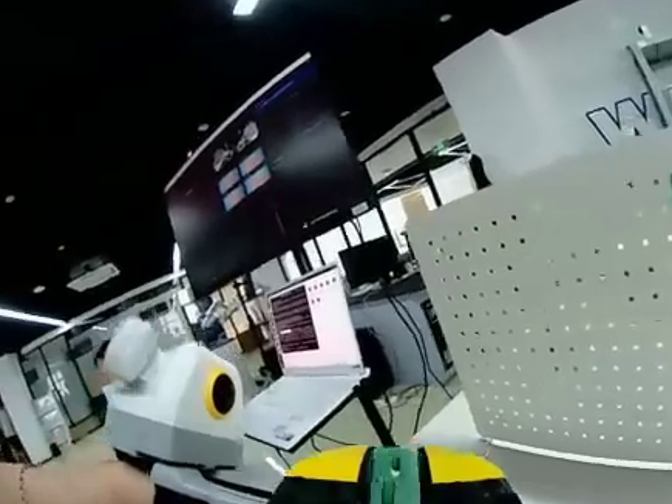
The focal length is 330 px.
Between point (329, 218) and point (510, 112), the one more in the foreground is point (329, 218).
Between point (217, 373) and point (342, 255), the one that lies farther from the camera is point (342, 255).
Of point (308, 501) and point (646, 215), the one sitting further away is point (646, 215).
Point (459, 65) sits 245 centimeters from the camera.
